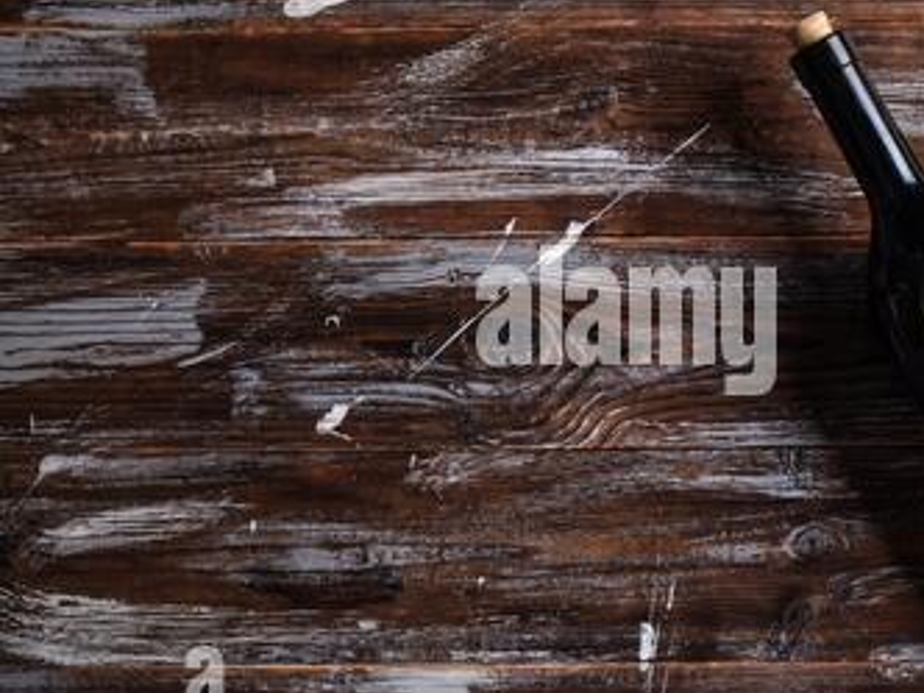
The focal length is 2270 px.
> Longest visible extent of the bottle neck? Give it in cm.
7
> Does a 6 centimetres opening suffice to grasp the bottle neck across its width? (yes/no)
Yes
